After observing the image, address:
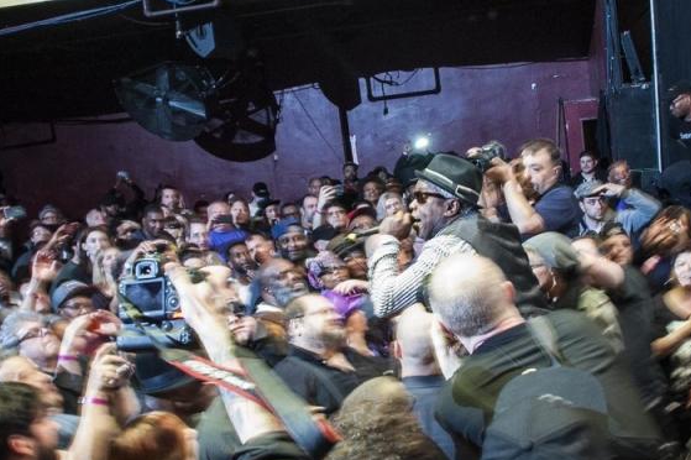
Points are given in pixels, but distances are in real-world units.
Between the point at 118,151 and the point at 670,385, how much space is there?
10.1 m

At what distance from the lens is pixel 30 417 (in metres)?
2.25

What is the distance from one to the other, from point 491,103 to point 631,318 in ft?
27.0

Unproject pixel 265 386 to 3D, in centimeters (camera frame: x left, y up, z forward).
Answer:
(16, -32, 172)

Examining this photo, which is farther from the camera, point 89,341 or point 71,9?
point 71,9

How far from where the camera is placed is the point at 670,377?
121 inches

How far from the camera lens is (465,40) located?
11.0 metres

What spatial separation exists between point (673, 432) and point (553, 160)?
1.45 metres

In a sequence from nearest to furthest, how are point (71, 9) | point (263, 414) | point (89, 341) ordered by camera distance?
point (263, 414)
point (89, 341)
point (71, 9)

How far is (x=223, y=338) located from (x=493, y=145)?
2.57m

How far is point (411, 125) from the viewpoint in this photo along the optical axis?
11.2 meters

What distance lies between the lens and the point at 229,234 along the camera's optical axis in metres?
6.72

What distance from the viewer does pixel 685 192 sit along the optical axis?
21.9 ft

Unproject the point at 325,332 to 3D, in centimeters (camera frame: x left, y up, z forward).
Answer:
(7, -36, 293)

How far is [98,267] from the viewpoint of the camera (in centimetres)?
585

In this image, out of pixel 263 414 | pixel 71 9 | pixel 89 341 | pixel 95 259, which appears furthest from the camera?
pixel 71 9

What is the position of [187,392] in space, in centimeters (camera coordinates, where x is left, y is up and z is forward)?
(53, -55, 284)

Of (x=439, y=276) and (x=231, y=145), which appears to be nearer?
(x=439, y=276)

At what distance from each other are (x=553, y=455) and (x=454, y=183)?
2.22m

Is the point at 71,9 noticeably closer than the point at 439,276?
No

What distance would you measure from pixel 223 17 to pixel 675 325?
7.60 metres

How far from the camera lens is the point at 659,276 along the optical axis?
12.5 ft

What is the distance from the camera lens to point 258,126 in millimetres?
11492
